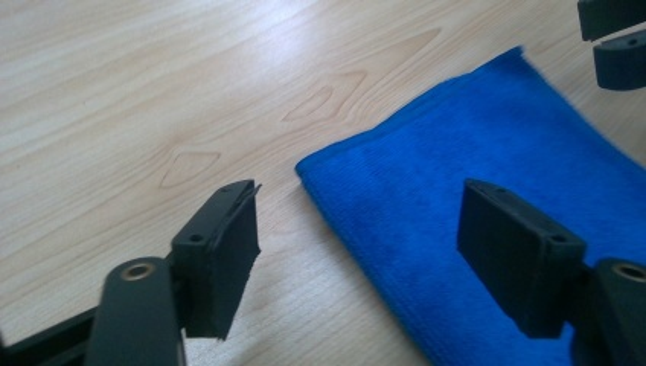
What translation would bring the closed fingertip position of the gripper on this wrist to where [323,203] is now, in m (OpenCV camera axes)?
(-0.010, 0.002, 0.033)

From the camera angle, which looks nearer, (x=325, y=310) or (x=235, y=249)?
(x=235, y=249)

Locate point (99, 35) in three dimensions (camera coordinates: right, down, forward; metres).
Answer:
(-0.134, -0.088, 0.196)

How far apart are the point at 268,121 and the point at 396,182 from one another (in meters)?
0.074

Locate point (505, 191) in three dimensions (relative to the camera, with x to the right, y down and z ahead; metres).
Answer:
(0.049, 0.002, 0.089)

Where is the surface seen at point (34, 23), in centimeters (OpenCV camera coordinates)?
(-17.2, -9.5, 19.6)

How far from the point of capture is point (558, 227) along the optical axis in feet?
0.232

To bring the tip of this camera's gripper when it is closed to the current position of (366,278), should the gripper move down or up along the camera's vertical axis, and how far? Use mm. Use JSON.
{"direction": "down", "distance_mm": 33}

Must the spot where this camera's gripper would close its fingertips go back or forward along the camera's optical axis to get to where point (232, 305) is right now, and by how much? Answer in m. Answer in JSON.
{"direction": "back", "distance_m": 0.035}

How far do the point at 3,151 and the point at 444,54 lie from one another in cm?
24.5

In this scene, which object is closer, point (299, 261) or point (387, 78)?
point (299, 261)

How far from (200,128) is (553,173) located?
0.602 feet

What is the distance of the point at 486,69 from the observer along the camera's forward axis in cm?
20.1

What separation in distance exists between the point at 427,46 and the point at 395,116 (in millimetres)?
71

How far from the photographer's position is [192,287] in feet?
0.223

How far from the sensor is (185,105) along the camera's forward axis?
0.176 metres

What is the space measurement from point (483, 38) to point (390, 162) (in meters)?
0.133

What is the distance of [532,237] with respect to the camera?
6.9 centimetres

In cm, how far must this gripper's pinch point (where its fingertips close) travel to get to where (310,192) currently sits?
3.9

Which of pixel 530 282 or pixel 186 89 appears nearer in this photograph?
pixel 530 282

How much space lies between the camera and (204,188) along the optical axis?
0.504 feet

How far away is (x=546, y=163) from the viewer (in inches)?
6.77

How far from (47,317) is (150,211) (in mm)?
52

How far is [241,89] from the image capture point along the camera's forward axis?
18.5 cm

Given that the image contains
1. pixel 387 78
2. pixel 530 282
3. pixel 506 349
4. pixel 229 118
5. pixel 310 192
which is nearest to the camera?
pixel 530 282

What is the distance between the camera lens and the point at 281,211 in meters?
0.151

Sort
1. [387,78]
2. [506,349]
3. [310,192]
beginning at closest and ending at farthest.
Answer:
[506,349] → [310,192] → [387,78]
